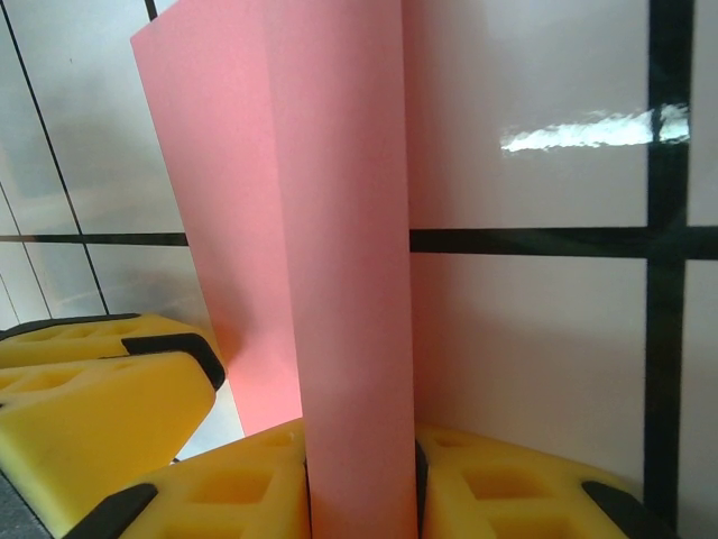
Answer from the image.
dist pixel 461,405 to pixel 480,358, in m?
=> 0.011 m.
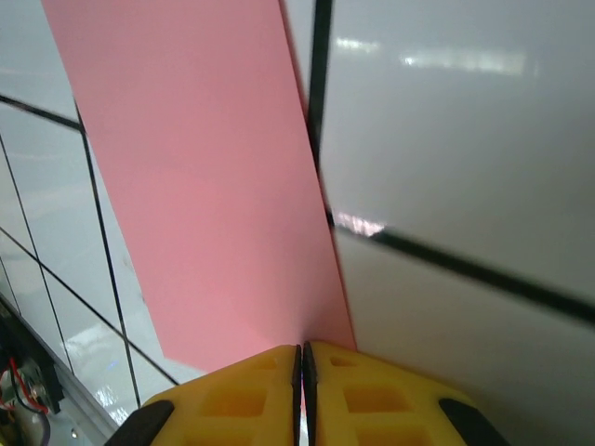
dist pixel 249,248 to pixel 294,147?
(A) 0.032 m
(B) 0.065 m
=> (A) 0.032 m
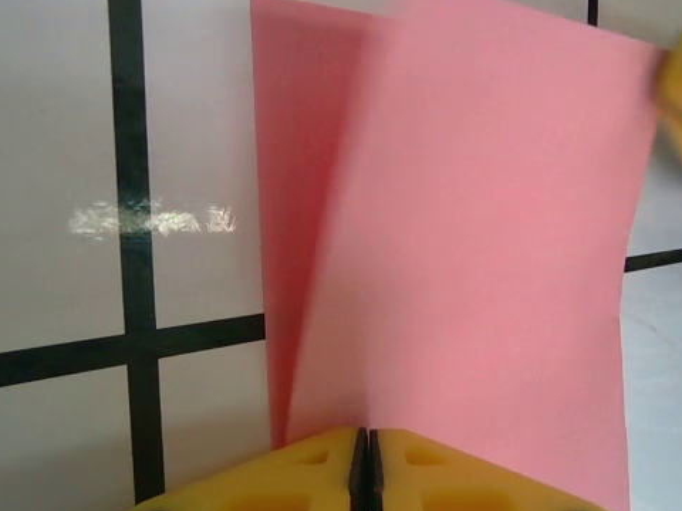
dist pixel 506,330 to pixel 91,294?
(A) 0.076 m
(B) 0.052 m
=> (A) 0.076 m
